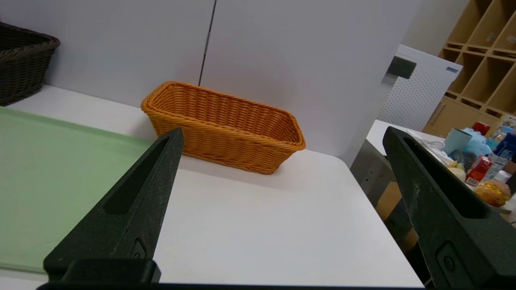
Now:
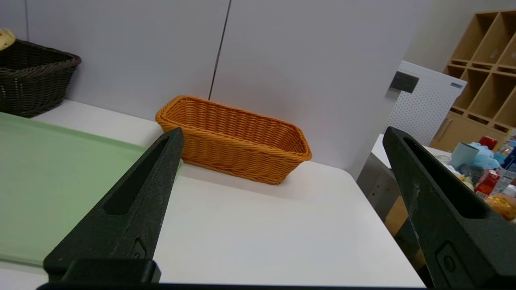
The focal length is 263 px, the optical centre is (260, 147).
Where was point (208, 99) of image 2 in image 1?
[198, 84]
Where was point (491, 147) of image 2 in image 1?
[483, 133]
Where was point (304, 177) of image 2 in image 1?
[298, 166]
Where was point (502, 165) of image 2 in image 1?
[494, 151]
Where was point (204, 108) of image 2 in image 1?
[194, 95]
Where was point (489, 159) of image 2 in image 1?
[481, 145]
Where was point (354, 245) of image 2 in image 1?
[348, 236]
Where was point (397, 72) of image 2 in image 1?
[394, 57]
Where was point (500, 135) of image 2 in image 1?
[493, 120]
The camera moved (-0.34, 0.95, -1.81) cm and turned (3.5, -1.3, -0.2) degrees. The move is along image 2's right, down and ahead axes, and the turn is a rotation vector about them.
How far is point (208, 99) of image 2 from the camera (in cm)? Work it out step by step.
Match in image 1: (198, 84)
Lens distortion: small
Without the rotation = (198, 84) rotated by (-3.5, 1.3, 0.2) degrees = (205, 101)
Disparity in x = 205 − 208 = -3 px, too small to triangulate
Estimated depth ≈ 62.3 cm
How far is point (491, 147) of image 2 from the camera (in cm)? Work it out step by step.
Match in image 1: (483, 133)
Lens distortion: small
Without the rotation = (483, 133) rotated by (-3.5, 1.3, 0.2) degrees = (493, 150)
Disparity in y = 150 − 147 = 3 px, too small to triangulate
Estimated depth ≈ 108.7 cm
